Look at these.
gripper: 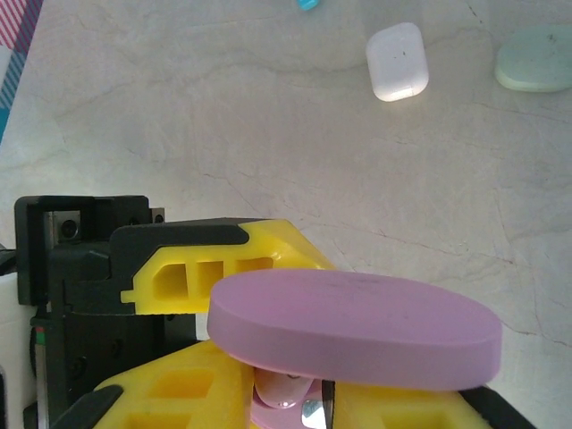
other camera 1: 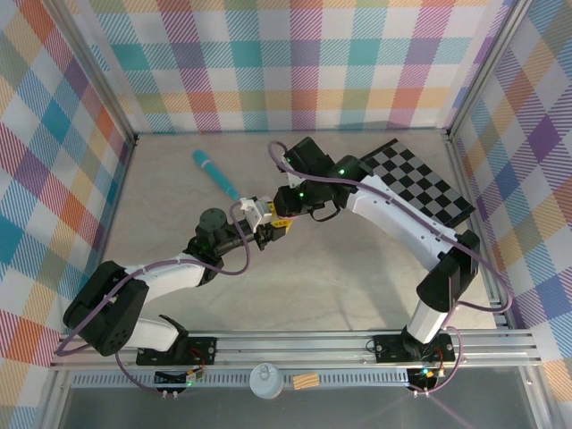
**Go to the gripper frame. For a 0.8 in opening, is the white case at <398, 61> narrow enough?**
no

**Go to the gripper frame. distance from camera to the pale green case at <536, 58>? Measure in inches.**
Approximately 9.5 in.

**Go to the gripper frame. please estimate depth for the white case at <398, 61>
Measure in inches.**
The depth is 11.0 in.

